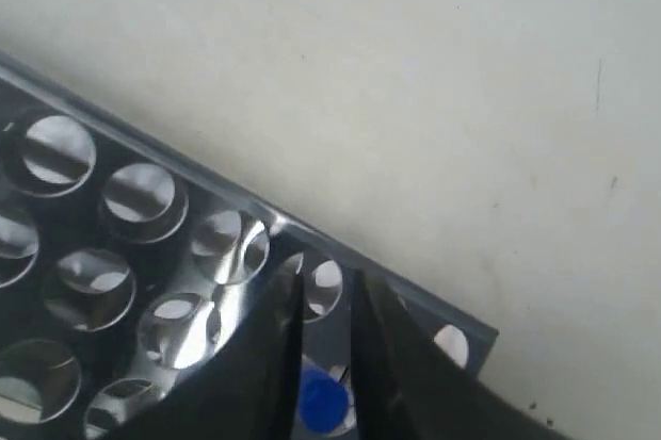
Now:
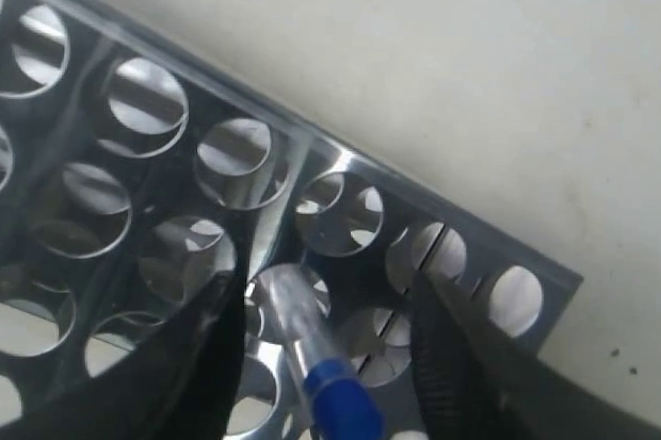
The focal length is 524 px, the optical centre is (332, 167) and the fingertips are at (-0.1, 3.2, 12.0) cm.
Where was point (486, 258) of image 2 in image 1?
[424, 319]
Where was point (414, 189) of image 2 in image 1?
[363, 261]
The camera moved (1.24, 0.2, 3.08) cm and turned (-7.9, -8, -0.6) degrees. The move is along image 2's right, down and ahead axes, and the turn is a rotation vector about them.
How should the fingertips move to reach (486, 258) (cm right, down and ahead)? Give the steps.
Match in image 1: (424, 319)
Lens distortion: small
With the camera's turn undone = (424, 319) rotated by (7.9, 8, 0.6) degrees = (497, 248)
Parallax in x = 497 - 486 = 11 px
Pixels from centre = 497 - 332 = 165 px
Depth = (focal length * move right - pixels from centre * move ahead) / parallax = (524 * 1.24 - 165 * 3.08) / 11 = (649.76 - 508.2) / 11 = 141.56 / 11 = 12.9 cm
Right of the camera = (x - centre x) * depth / focal length = (486 - 332) * 12.9 / 524 = 3.8 cm
Down from the camera = (y - centre y) * depth / focal length = (258 - 167) * 12.9 / 524 = 2.2 cm
From the fingertips = (right, down, depth) - fingertips = (3.8, 2.2, 12.9) - (-0.1, 3.2, 12.0) = (3.9, -1.0, 0.9) cm
Would closing now pinch that exact spot? maybe
